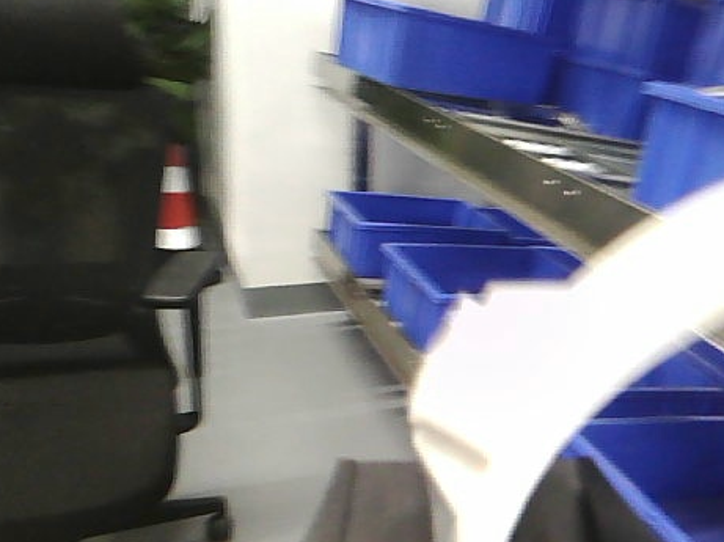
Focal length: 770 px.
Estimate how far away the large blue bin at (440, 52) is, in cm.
149.0
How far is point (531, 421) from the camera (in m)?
0.086
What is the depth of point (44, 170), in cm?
125.8
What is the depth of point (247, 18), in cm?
232.3
